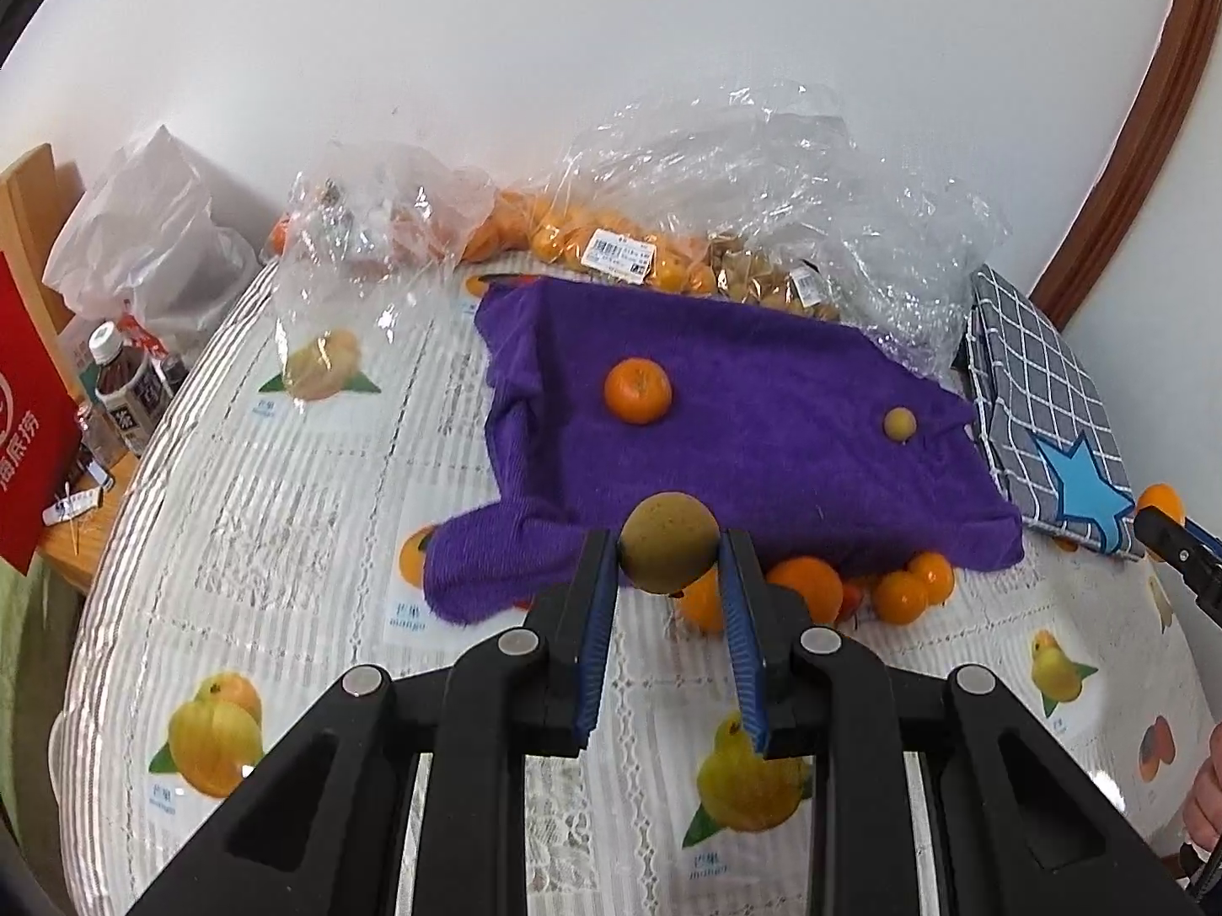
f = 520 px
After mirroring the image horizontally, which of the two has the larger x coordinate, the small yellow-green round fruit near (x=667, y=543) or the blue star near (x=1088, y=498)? The small yellow-green round fruit
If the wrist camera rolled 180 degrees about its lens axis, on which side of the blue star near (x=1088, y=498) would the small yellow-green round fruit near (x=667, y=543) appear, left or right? Right
